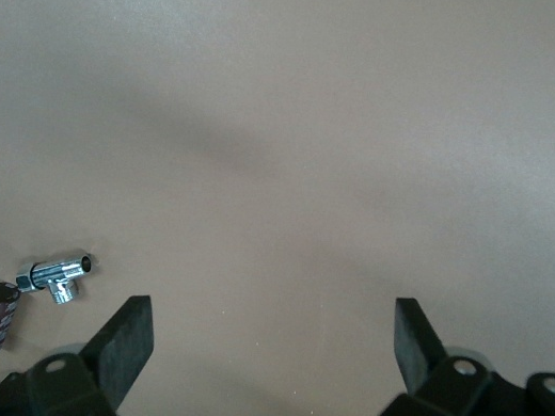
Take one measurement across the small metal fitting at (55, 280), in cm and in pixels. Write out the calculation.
True span: about 3.7 cm
Opposite edges: (52, 262), (59, 303)
Apparent span = sqrt((59 - 52)^2 + (303 - 262)^2) = 42 px
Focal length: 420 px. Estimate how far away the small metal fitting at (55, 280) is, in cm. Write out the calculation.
Distance from the camera = focal length * true span / apparent span = 420 * 3.7 / 42 = 37.0 cm
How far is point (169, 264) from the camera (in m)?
0.365
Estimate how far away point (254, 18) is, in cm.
32.8
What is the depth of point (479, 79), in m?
0.327
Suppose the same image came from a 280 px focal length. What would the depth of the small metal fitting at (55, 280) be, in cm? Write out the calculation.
Distance from the camera = focal length * true span / apparent span = 280 * 3.7 / 42 = 24.7 cm
